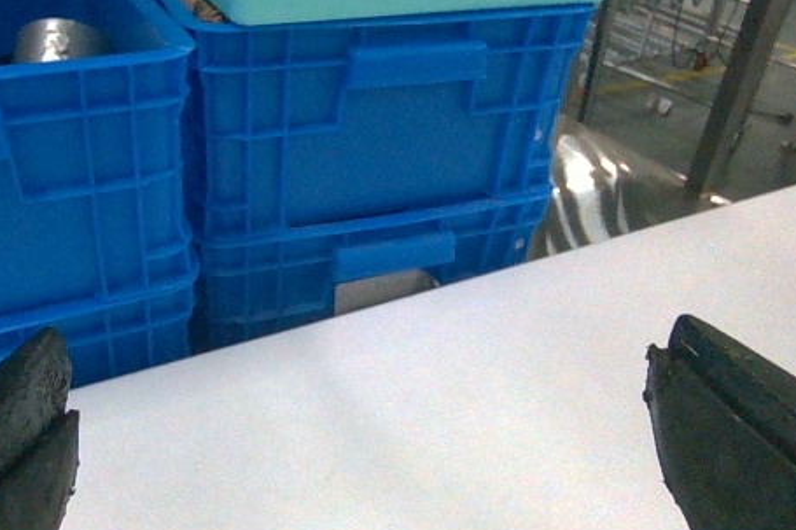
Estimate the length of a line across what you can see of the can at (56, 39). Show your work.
Physical size ≈ 6.8 cm
Edges: (17, 42), (104, 37)
Size in pixels = √((104 - 17)² + (42 - 37)²) = 87 px
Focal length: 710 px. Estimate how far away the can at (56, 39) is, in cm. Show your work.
Distance = focal length · physical size / size in pixels = 710 · 6.8 / 87 = 55.5 cm
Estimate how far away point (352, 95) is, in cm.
49.4
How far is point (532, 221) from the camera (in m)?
0.615
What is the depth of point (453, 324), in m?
0.521
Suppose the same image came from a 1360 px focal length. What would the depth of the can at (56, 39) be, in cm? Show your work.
Distance = focal length · physical size / size in pixels = 1360 · 6.8 / 87 = 106.3 cm
